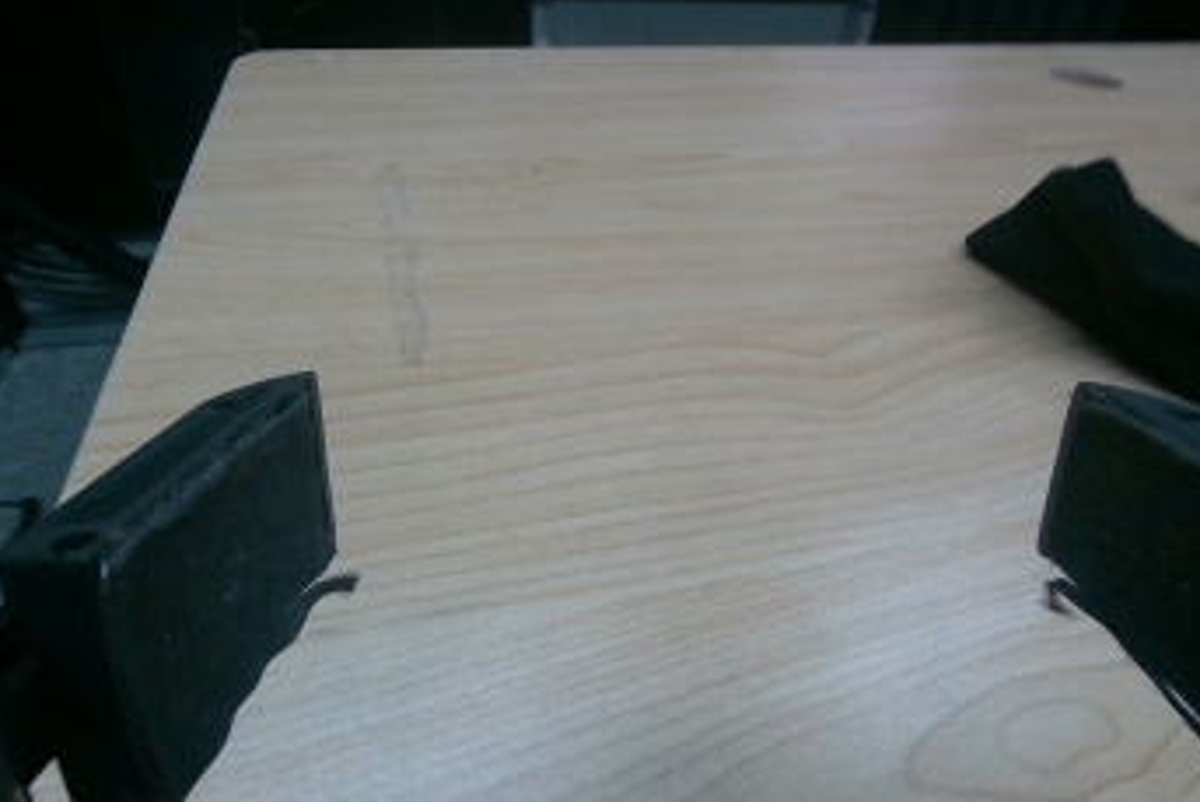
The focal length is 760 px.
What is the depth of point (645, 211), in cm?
30.8
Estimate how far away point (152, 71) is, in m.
1.176
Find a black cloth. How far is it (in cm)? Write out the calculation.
Pixel: (1184, 313)
Edge pixels: (1108, 347), (1180, 236)
Apparent size = √((1180 − 1108)² + (347 − 236)²) = 132 px
True size ≈ 3.9 cm
Distance from the camera = focal length × true size / apparent size = 760 × 3.9 / 132 = 22.5 cm
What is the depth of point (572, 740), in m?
0.133
